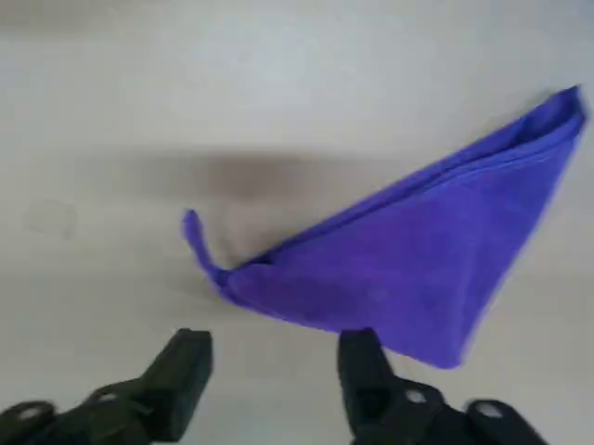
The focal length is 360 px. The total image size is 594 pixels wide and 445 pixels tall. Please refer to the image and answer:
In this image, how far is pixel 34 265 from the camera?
0.239 meters

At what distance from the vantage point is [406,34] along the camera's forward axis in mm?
213

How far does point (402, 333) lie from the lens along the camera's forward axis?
25.6 centimetres

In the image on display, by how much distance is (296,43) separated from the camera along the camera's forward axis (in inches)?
8.29

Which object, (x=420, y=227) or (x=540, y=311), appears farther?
(x=540, y=311)

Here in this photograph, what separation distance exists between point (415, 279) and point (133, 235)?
191 millimetres

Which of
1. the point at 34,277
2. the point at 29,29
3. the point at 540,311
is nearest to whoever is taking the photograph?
the point at 29,29

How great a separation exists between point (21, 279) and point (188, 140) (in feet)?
0.493

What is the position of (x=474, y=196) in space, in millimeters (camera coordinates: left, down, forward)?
(-112, -19, 229)

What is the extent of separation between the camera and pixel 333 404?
0.286 meters

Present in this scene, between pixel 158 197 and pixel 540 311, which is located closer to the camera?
pixel 158 197

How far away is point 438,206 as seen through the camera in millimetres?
230

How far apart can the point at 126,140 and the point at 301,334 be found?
6.99 inches

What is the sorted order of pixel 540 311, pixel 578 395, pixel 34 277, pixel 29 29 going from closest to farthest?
pixel 29 29, pixel 34 277, pixel 540 311, pixel 578 395

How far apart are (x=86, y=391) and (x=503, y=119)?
354 mm

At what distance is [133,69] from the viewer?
0.687 ft

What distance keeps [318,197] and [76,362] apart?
21.5 cm

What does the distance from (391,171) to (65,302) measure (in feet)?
0.789

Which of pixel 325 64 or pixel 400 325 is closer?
pixel 325 64

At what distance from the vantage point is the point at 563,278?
0.268 metres

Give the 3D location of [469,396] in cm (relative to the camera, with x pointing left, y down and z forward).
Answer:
(-14.0, 14.1, 29.4)

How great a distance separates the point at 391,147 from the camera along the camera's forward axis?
0.760 feet

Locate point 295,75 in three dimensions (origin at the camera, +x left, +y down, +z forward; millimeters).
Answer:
(3, -91, 216)
